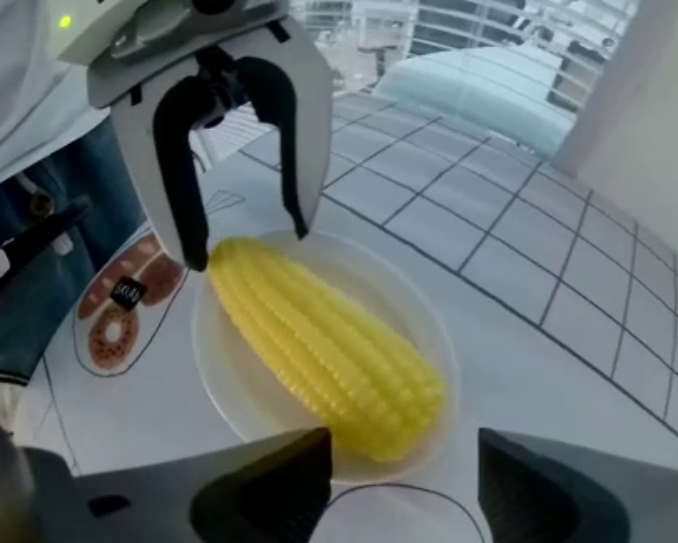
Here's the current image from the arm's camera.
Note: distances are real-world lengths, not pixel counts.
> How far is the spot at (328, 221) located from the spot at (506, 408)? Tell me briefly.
About 7.1 in.
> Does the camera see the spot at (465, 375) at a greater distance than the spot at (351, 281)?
no
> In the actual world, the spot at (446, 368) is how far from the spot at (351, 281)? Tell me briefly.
About 3.1 in apart.
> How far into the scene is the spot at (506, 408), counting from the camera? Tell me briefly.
Looks like 4.2 in.
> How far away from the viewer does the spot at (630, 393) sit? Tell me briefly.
It's 3.4 in away.
